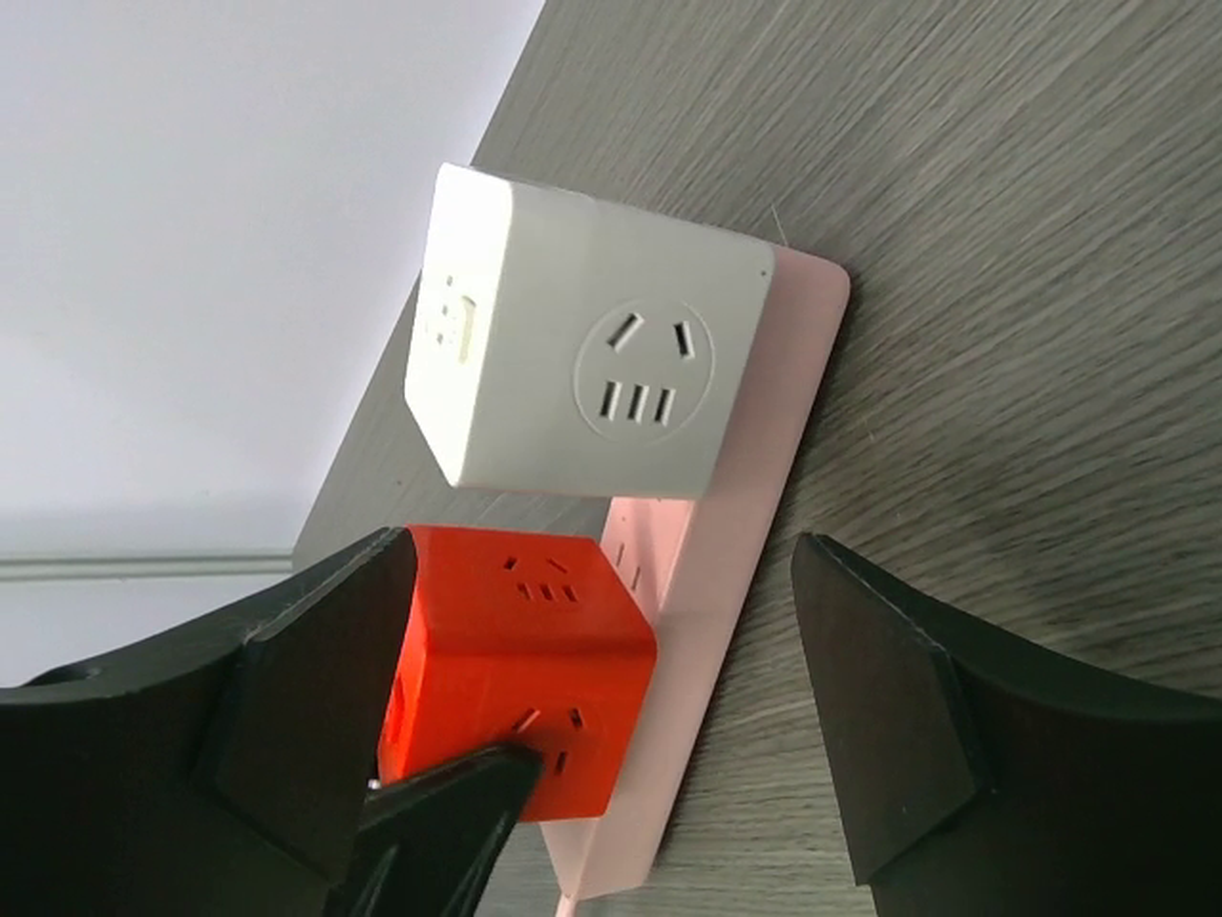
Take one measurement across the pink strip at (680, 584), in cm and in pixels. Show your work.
True span ≈ 3.9 cm
Edges: (609, 560), (741, 605)
Span in pixels = √((741 − 609)² + (605 − 560)²) = 139 px
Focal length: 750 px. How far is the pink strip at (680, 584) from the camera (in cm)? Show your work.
Depth = focal length × true span / span in pixels = 750 × 3.9 / 139 = 21.0 cm
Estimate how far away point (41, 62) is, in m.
0.340
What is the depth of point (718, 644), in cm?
20.4
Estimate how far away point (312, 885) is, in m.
0.102
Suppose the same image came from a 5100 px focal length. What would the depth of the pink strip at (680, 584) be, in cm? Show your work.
Depth = focal length × true span / span in pixels = 5100 × 3.9 / 139 = 143.1 cm
